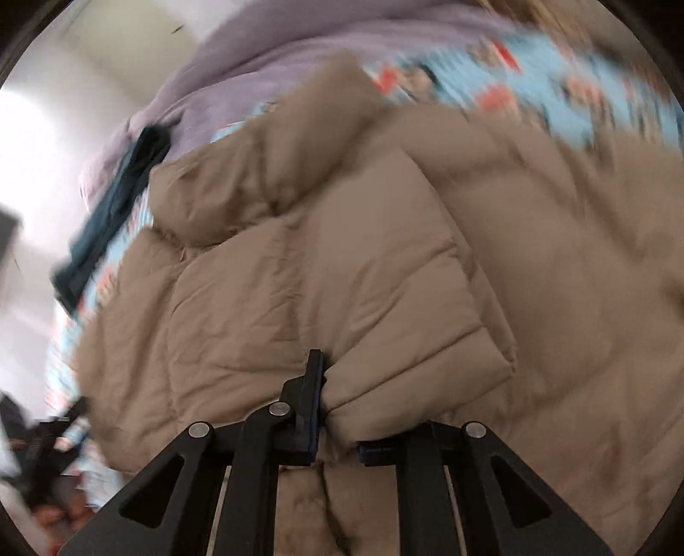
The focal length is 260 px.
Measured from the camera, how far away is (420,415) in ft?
0.22

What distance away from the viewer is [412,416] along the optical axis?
0.218ft

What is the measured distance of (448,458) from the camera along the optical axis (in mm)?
60

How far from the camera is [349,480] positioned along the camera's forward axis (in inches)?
3.91

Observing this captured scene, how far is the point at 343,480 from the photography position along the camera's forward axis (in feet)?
0.33

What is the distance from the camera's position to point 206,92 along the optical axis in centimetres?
45.8

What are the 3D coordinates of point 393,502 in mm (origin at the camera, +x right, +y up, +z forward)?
(25, -94, 88)

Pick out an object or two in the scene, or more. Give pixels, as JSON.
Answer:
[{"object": "beige puffer jacket", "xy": [342, 265]}]

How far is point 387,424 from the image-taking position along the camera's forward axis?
0.07m

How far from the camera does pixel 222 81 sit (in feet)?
1.48
